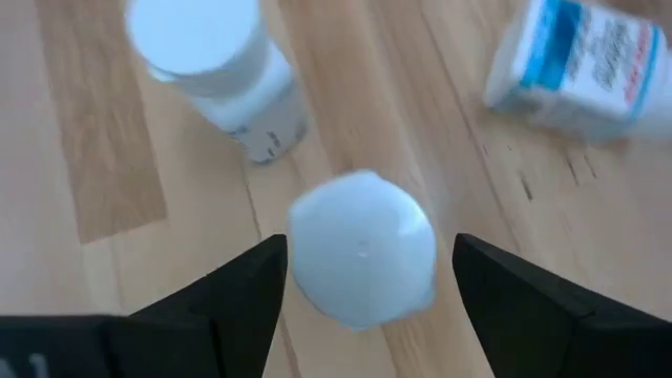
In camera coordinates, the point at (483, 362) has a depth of 164 millimetres.
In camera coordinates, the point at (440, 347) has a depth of 165 millimetres.
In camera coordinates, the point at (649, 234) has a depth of 173 millimetres.
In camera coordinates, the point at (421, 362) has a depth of 164 millimetres.
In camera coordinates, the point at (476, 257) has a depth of 91 millimetres.
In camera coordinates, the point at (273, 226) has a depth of 175 millimetres.
